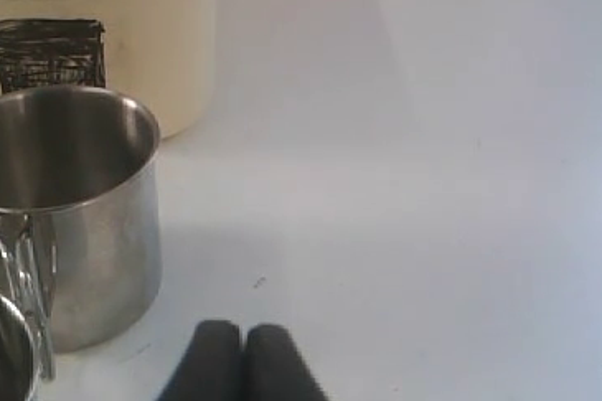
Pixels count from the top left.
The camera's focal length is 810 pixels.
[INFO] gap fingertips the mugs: 19.7 centimetres.
